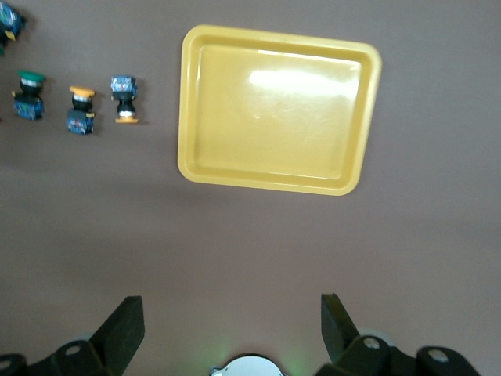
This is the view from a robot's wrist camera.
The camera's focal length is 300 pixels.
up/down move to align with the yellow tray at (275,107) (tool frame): Up: 16.1 centimetres.
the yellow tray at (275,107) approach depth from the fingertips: 40.6 centimetres.
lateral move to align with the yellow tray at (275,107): Right: 5.7 centimetres.
